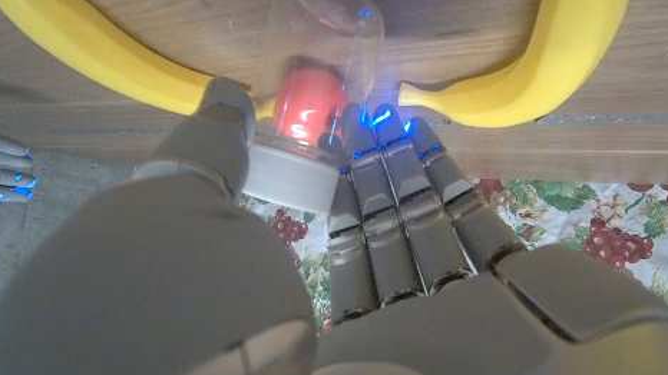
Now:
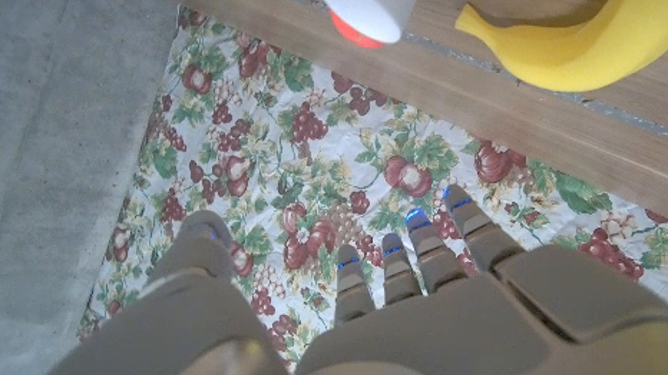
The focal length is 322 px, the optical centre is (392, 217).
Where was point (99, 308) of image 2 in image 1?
out of view
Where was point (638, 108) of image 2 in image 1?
[587, 108]
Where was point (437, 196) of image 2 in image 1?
hidden
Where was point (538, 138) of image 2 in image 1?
[505, 161]
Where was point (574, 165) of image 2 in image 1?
[546, 171]
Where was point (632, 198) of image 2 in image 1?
[611, 178]
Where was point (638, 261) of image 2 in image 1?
[643, 234]
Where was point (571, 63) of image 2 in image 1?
[516, 101]
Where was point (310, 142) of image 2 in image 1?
[294, 245]
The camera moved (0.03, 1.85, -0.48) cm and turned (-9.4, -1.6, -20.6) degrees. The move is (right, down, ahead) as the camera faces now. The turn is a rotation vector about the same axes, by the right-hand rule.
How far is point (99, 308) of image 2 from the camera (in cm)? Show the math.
Match in image 1: out of view, so can't triangulate
Estimated depth ≈ 87.1 cm
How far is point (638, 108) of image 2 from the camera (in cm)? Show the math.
Match in image 1: (587, 108)
Lens distortion: small, but non-square pixels can throw off triangulation
Estimated depth ≈ 24.8 cm
